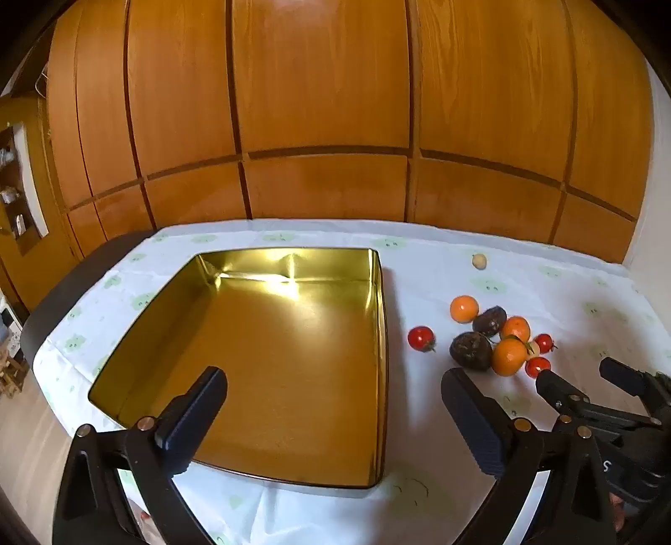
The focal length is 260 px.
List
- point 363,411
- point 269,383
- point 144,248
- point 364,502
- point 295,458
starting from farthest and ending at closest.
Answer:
point 144,248
point 269,383
point 363,411
point 295,458
point 364,502

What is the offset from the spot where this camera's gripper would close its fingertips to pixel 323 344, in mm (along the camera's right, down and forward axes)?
(-11, 22, 146)

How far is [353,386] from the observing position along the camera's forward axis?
0.234 m

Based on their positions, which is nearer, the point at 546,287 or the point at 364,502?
the point at 364,502

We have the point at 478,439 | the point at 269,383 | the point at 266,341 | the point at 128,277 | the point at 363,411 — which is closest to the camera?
the point at 478,439

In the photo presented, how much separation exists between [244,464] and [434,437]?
0.532 feet

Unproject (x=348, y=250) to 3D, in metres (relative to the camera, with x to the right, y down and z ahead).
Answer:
(0.020, -0.054, 0.332)

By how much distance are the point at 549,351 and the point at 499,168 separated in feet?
1.278

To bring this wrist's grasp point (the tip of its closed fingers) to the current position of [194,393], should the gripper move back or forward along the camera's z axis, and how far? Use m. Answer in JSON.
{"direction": "back", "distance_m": 0.053}

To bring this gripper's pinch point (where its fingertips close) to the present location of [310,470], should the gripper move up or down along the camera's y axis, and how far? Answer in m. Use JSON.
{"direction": "down", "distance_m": 0.106}

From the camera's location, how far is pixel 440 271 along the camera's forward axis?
15.18 inches

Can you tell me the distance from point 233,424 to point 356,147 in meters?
0.512

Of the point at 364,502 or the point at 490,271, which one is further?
the point at 490,271

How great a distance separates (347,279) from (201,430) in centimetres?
30.0

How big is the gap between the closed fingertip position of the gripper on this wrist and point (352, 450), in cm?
10.9

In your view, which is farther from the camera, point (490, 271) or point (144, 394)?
point (490, 271)

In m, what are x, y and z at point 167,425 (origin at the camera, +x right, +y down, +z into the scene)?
(-0.052, 0.041, 0.060)

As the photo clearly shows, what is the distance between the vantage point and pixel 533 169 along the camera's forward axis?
15.33 inches

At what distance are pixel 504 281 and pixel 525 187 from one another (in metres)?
0.263

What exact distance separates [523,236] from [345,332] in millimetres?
518

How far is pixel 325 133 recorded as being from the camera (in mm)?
454

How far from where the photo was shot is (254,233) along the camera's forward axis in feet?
1.673

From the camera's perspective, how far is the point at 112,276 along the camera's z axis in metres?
0.437

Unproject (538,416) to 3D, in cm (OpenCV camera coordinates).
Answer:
(21.1, 12.8, 17.8)

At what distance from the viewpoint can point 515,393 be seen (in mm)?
207

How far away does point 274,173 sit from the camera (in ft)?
1.733

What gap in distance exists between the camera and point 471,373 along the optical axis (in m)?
0.235
